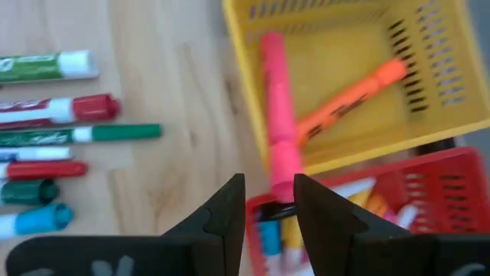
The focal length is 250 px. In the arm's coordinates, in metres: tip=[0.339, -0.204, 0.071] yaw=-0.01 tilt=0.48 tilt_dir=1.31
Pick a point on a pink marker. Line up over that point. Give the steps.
Pink marker: at (286, 165)
Spot straight below the gripper: (245, 174)
Error right in the picture ≈ 0.015 m
Error up in the picture ≈ 0.006 m
Picture right, in the arm's axes = (cos(yaw), sin(yaw)) = (cos(-0.01), sin(-0.01)) = (1.000, -0.010)
Picture up, in the arm's axes = (-sin(yaw), cos(yaw)) = (0.010, 1.000)
Move = error right · picture right + error up · picture up = 0.015 · (1.000, -0.010) + 0.006 · (0.010, 1.000) = (0.015, 0.006) m
Goal = tip + move = (0.339, -0.204) + (0.015, 0.006) = (0.354, -0.198) m
Length of the move = √(0.015² + 0.006²) = 0.016 m
Lined up already (within 0.02 m)? 0.016 < 0.02, so yes
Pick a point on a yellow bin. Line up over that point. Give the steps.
Yellow bin: at (346, 34)
Spot straight below the gripper: (245, 174)
Error right in the picture ≈ 0.083 m
Error up in the picture ≈ 0.114 m
Picture right, in the arm's axes = (cos(yaw), sin(yaw)) = (cos(-0.01), sin(-0.01)) = (1.000, -0.010)
Picture up, in the arm's axes = (-sin(yaw), cos(yaw)) = (0.010, 1.000)
Move = error right · picture right + error up · picture up = 0.083 · (1.000, -0.010) + 0.114 · (0.010, 1.000) = (0.084, 0.113) m
Goal = tip + move = (0.339, -0.204) + (0.084, 0.113) = (0.423, -0.091) m
Length of the move = √(0.084² + 0.113²) = 0.141 m
Lined up already (within 0.02 m)? 0.141 ≥ 0.02, so no
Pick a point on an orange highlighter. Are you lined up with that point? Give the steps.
Orange highlighter: at (390, 73)
Spot straight below the gripper: (245, 174)
Error right in the picture ≈ 0.110 m
Error up in the picture ≈ 0.078 m
Picture right, in the arm's axes = (cos(yaw), sin(yaw)) = (cos(-0.01), sin(-0.01)) = (1.000, -0.010)
Picture up, in the arm's axes = (-sin(yaw), cos(yaw)) = (0.010, 1.000)
Move = error right · picture right + error up · picture up = 0.110 · (1.000, -0.010) + 0.078 · (0.010, 1.000) = (0.111, 0.077) m
Goal = tip + move = (0.339, -0.204) + (0.111, 0.077) = (0.450, -0.127) m
Length of the move = √(0.111² + 0.077²) = 0.135 m
Lined up (within 0.02 m)? 0.135 ≥ 0.02, so no
